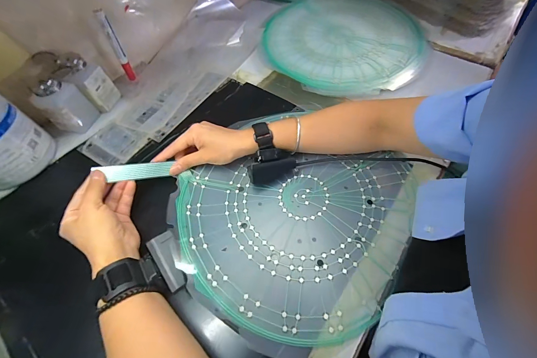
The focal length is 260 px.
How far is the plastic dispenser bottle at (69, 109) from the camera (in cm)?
45.5
